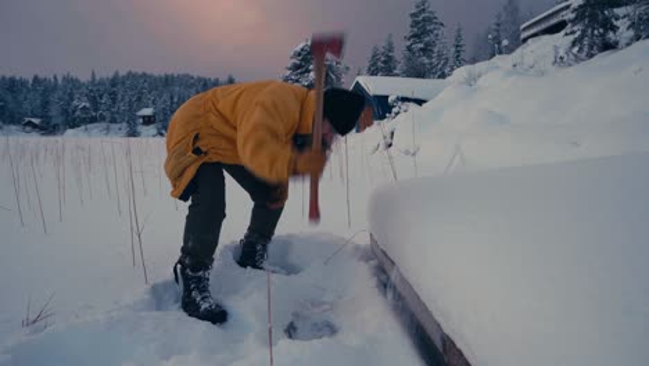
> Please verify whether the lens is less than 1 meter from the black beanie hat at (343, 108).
No.
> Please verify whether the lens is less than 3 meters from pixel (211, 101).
Yes.
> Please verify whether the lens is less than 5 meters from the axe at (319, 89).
Yes.
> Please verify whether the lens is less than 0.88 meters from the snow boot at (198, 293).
No.
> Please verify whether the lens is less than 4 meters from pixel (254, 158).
Yes.
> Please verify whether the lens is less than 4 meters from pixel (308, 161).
Yes.
